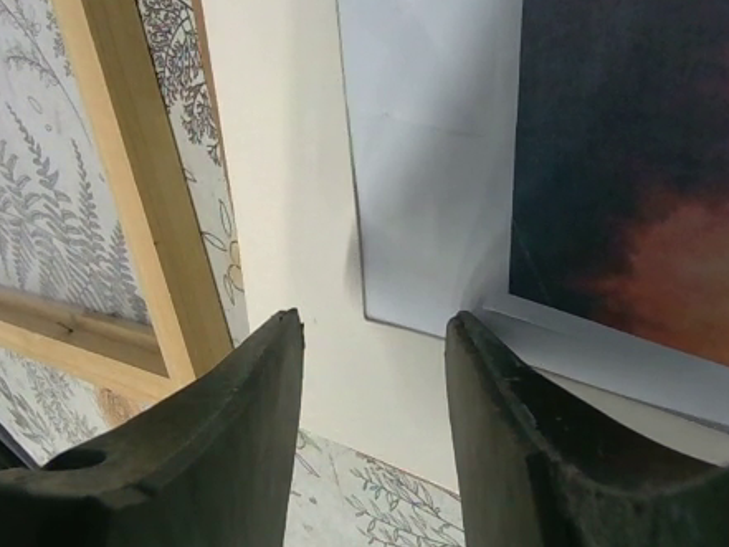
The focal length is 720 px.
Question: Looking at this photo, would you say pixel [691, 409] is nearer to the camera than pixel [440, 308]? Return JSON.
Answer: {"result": true}

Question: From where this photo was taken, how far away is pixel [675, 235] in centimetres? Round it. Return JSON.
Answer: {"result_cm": 11}

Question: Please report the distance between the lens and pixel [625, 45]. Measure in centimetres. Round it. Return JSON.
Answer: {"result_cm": 11}

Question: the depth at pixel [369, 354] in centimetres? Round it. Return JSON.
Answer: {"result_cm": 17}

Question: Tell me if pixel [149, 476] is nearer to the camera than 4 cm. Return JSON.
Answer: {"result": false}

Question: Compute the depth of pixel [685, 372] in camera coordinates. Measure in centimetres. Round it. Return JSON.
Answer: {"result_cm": 12}

